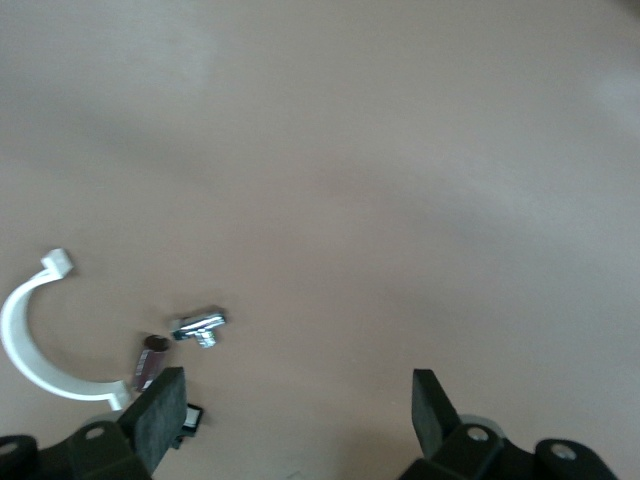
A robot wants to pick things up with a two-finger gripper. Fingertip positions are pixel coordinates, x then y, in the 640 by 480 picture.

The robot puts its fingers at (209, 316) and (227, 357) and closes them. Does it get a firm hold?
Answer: No

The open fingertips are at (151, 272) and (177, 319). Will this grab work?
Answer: No

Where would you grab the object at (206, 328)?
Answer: [[194, 306], [211, 348]]

